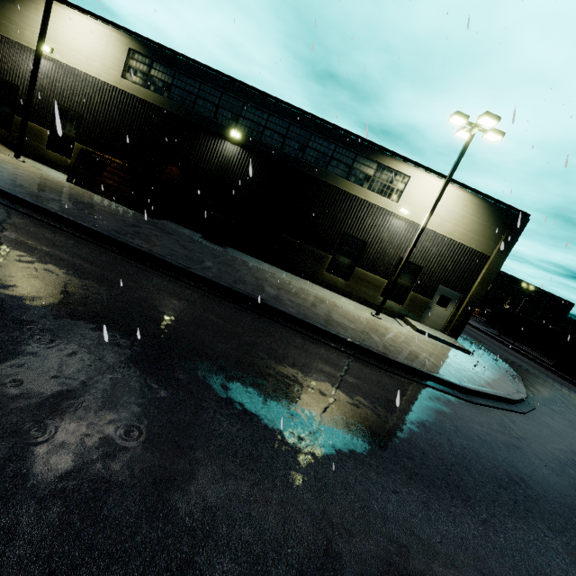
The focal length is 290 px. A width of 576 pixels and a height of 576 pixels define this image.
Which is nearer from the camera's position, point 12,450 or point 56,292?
point 12,450

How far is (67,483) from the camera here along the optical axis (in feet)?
7.79

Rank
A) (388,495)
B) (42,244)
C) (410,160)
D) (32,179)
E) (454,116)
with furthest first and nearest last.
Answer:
(410,160) → (454,116) → (32,179) → (42,244) → (388,495)

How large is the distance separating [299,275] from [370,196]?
5815mm

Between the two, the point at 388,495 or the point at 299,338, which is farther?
the point at 299,338

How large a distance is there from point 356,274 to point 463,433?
35.3 ft

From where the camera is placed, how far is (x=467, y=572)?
3.20m

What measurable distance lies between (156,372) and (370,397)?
14.4ft

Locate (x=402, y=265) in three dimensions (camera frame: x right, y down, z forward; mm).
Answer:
(5777, -1155, 14500)

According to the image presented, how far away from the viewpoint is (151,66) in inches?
591

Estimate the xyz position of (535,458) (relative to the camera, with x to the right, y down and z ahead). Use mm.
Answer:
(6047, 4159, 7023)

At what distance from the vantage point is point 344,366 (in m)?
7.20

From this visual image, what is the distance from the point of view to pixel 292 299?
33.6ft

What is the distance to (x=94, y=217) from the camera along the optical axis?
9430mm

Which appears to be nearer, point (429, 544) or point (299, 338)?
point (429, 544)

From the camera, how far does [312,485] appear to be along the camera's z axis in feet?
11.2

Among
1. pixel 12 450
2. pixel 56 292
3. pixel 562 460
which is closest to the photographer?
pixel 12 450

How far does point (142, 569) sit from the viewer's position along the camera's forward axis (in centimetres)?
207

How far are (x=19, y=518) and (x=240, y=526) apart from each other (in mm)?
1677

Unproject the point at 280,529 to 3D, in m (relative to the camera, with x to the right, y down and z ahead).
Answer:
(-0.07, 2.31, 2.76)

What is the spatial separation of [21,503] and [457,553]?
4430mm

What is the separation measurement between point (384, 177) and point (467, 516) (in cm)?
1493

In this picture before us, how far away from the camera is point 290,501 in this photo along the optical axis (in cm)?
308
